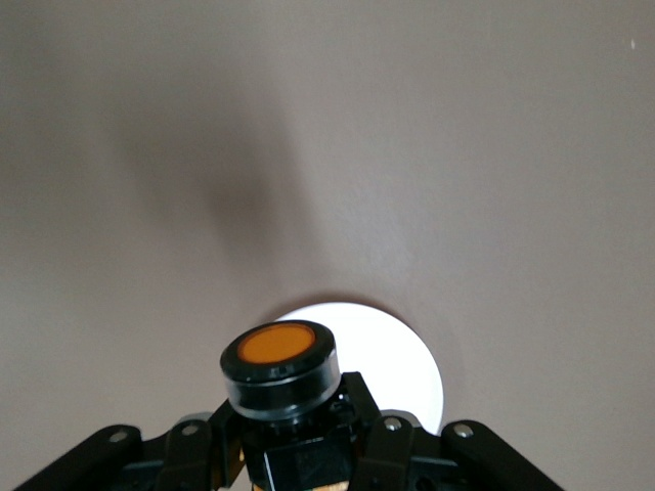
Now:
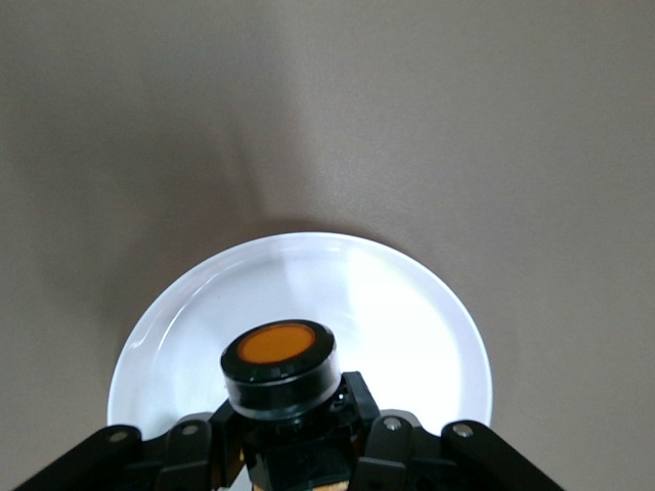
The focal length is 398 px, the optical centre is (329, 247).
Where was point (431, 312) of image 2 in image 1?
[406, 346]
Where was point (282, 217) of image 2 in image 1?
[323, 291]
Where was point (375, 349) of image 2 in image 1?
[374, 366]
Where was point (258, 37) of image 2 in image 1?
[311, 198]
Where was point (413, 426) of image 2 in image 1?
on the gripper
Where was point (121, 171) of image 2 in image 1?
[238, 267]
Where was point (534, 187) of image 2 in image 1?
[469, 274]
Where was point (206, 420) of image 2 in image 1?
on the gripper
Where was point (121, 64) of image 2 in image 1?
[241, 214]
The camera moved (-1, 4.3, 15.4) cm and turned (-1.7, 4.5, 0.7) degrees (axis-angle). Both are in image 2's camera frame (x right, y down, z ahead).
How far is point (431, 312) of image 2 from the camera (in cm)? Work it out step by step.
In image 1: (406, 346)
Lens distortion: small
Without the rotation = (406, 346) rotated by (1.7, -4.5, -0.7) degrees = (375, 332)
Parallax in x = 375 - 431 = -56 px
Pixels from centre = 375 - 329 = 46 px
Depth = (focal length · move right - pixels from centre · move ahead) / parallax = (398 · (-1) - 46 · 15.4) / (-56) = (-398 - 708.4) / (-56) = -1106.4 / (-56) = 19.8 cm
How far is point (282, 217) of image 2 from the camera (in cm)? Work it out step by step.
In image 1: (323, 291)
Lens distortion: small
Without the rotation = (323, 291) rotated by (1.7, -4.5, -0.7) degrees = (292, 279)
Parallax in y = 279 - 217 = 62 px
Pixels from centre = 279 - 247 = 32 px
Depth = (focal length · move down - pixels from centre · move ahead) / parallax = (398 · 4.3 - 32 · 15.4) / 62 = (1711.4 - 492.8) / 62 = 1218.6 / 62 = 19.7 cm
